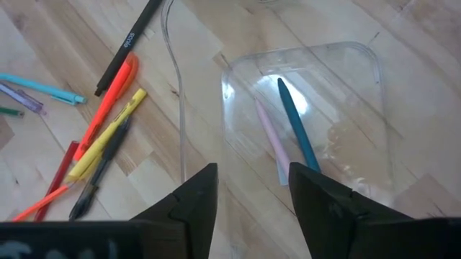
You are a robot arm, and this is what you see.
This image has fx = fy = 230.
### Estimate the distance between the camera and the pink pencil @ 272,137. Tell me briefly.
225 mm or so.

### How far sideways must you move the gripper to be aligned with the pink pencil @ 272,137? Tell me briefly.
29 mm to the right, more or less.

